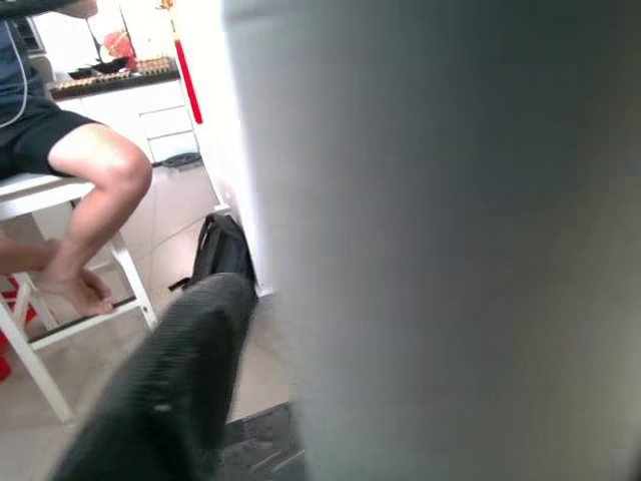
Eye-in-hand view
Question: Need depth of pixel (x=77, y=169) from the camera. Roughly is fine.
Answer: I'd say 92cm.

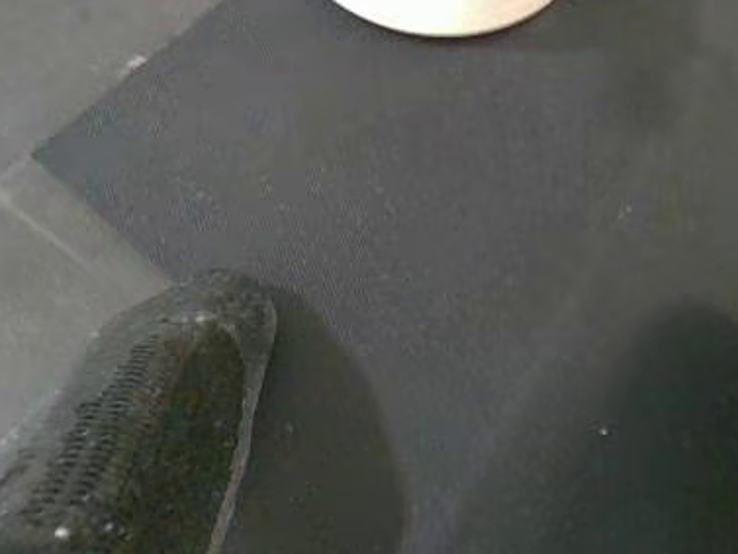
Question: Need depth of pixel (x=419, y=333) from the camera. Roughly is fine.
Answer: I'd say 11cm.

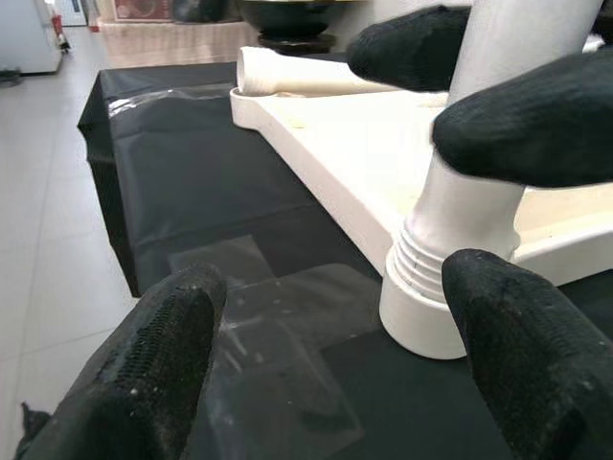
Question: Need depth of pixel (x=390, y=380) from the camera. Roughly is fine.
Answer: I'd say 20cm.

